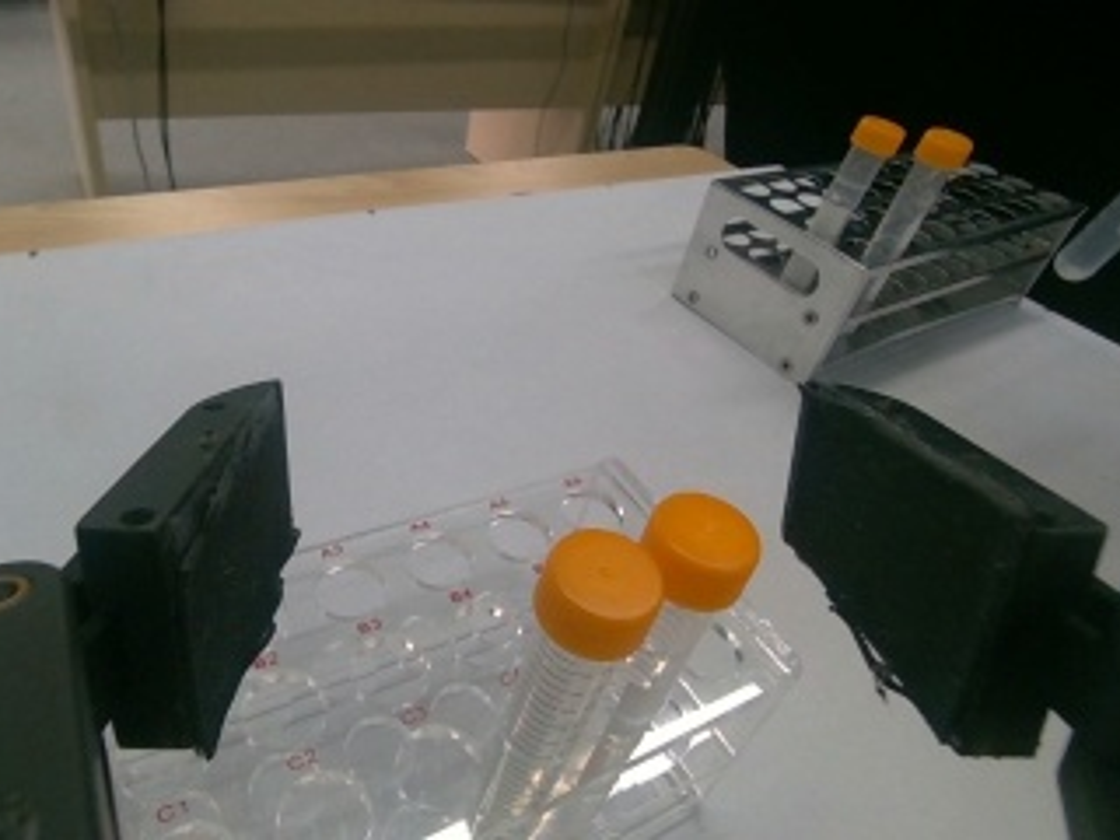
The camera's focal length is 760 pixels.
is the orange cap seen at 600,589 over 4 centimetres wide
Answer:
no
